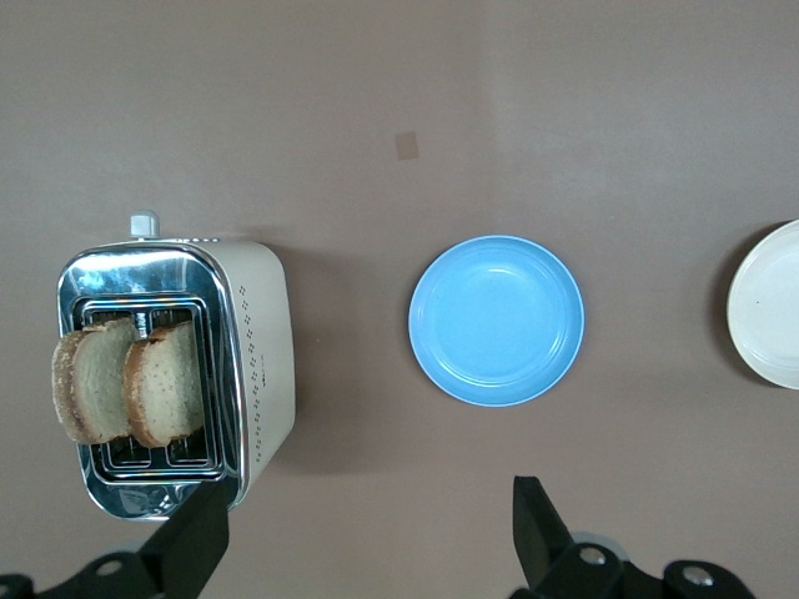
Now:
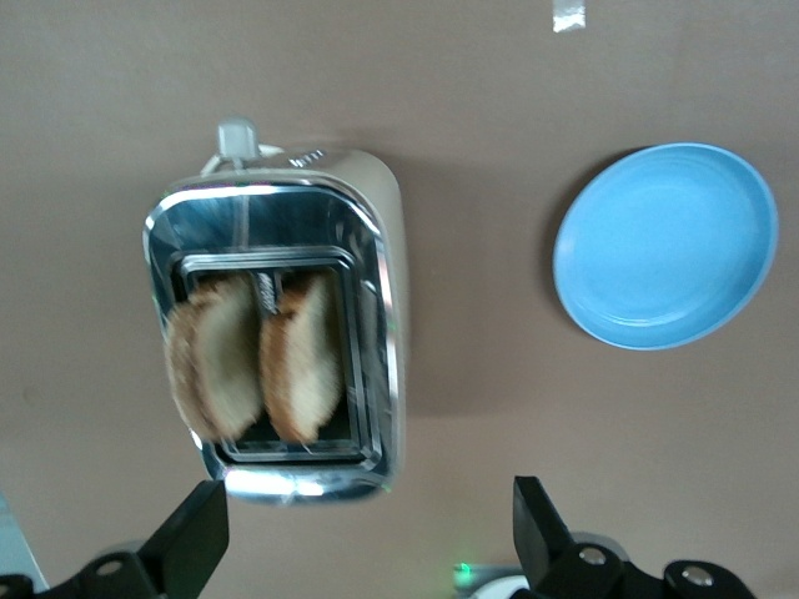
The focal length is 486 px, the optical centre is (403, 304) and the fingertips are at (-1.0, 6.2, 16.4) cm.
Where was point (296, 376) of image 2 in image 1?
[151, 387]
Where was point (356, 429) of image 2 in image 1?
[209, 447]
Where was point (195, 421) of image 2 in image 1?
[68, 422]
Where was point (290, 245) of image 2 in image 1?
[159, 291]
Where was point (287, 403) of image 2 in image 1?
[140, 406]
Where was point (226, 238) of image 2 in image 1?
[114, 286]
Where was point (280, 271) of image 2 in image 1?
[152, 312]
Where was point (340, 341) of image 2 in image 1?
[197, 369]
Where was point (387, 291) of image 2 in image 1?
[231, 327]
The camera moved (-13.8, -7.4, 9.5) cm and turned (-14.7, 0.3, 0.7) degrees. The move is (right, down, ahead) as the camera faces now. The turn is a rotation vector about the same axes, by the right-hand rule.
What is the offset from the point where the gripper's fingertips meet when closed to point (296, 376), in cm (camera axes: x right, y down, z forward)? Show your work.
Match in image 1: (151, 387)
Lens distortion: small
With the camera's turn undone = (151, 387) rotated by (14.7, -0.3, -0.7) degrees = (151, 265)
Shift in x = 151 - 296 = -145 px
Pixels from centre = 151 - 403 = -252 px
Depth = (focal length * move right - pixels from centre * move ahead) / shift = (486 * (-13.8) - (-252) * 9.5) / (-145) = (-6706.8 - (-2394)) / (-145) = -4312.8 / (-145) = 29.7 cm
Right of the camera = (x - centre x) * depth / focal length = (296 - 403) * 29.7 / 486 = -6.5 cm
Down from the camera = (y - centre y) * depth / focal length = (376 - 304) * 29.7 / 486 = 4.4 cm
From the fingertips = (right, down, depth) - fingertips = (-6.5, 4.4, 29.7) - (-1.0, 6.2, 16.4) = (-5.5, -1.8, 13.3) cm
Between the fingers? no
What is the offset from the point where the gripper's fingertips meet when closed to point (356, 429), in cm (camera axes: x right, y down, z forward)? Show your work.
Match in image 1: (209, 447)
Lens distortion: small
With the camera's turn undone = (209, 447) rotated by (14.7, -0.3, -0.7) degrees = (215, 321)
Shift in x = 215 - 356 = -141 px
Pixels from centre = 215 - 403 = -188 px
Depth = (focal length * move right - pixels from centre * move ahead) / shift = (486 * (-13.8) - (-188) * 9.5) / (-141) = (-6706.8 - (-1786)) / (-141) = -4920.8 / (-141) = 34.9 cm
Right of the camera = (x - centre x) * depth / focal length = (356 - 403) * 34.9 / 486 = -3.4 cm
Down from the camera = (y - centre y) * depth / focal length = (429 - 304) * 34.9 / 486 = 9.0 cm
From the fingertips = (right, down, depth) - fingertips = (-3.4, 9.0, 34.9) - (-1.0, 6.2, 16.4) = (-2.4, 2.8, 18.5) cm
Between the fingers? no
